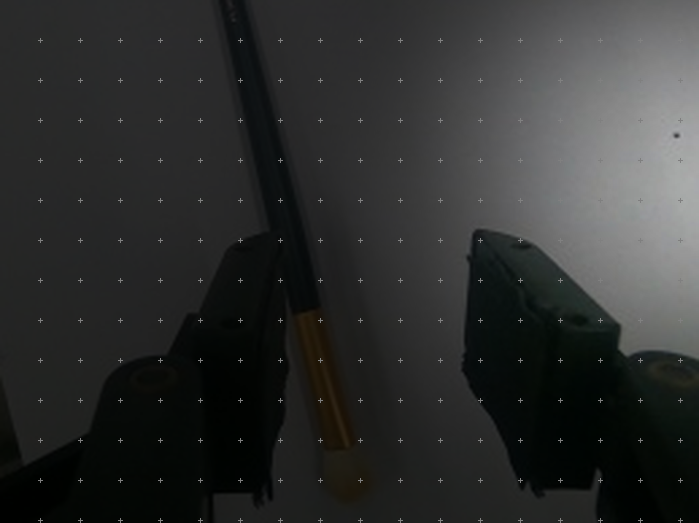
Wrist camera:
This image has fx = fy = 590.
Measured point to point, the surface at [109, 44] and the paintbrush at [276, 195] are 58 millimetres apart.
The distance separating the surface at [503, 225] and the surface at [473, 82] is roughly 37 millimetres.
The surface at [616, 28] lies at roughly 149 millimetres from the camera.
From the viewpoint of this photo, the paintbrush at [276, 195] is 145 millimetres away.
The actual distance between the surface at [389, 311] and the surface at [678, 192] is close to 79 millimetres.
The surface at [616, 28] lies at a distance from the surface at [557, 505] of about 122 millimetres.
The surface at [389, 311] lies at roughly 150 millimetres from the camera.
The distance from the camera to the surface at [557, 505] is 153 millimetres.
